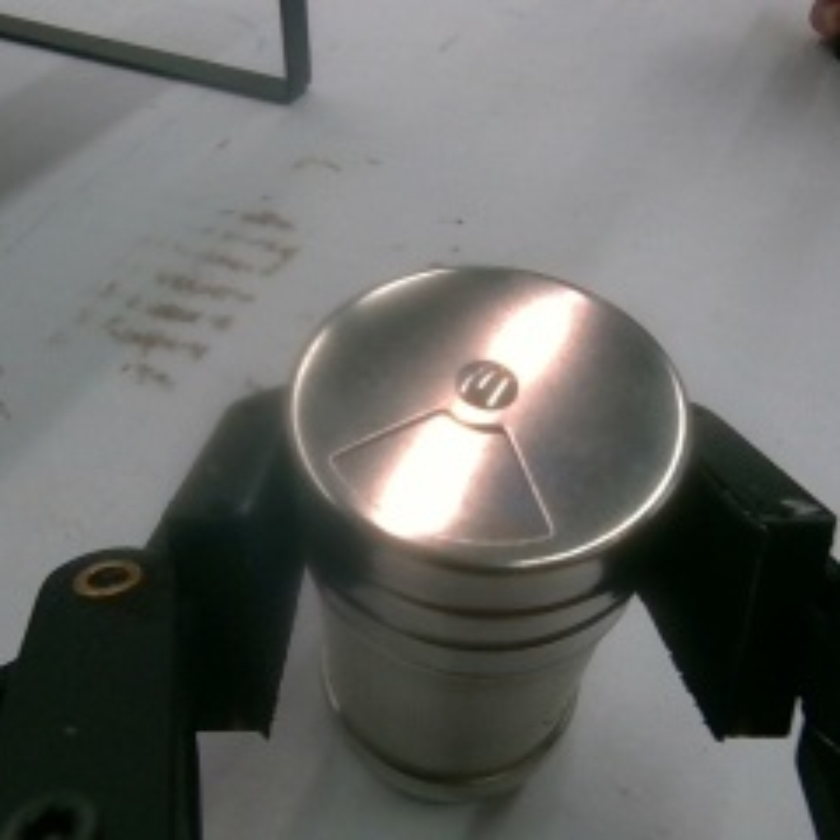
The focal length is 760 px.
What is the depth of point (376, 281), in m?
0.206
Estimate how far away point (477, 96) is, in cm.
27.1
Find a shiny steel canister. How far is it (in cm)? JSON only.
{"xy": [488, 404], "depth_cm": 6.4}
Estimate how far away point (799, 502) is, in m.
0.070
